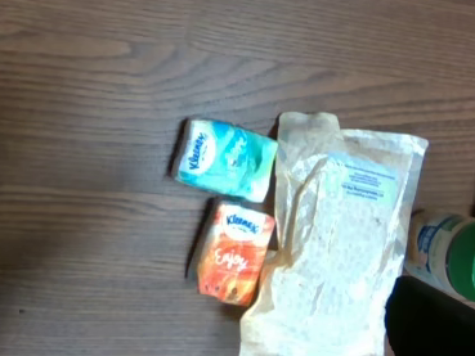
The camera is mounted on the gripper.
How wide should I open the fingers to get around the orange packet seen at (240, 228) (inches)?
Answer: 2.1 inches
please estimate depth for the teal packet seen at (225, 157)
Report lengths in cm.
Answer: 33.0 centimeters
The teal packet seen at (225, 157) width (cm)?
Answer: 5.3 centimeters
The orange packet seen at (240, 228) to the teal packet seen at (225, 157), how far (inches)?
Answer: 2.3 inches
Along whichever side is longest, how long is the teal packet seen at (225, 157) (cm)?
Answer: 7.6 centimeters
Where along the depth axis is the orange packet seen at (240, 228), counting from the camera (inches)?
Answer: 13.2 inches
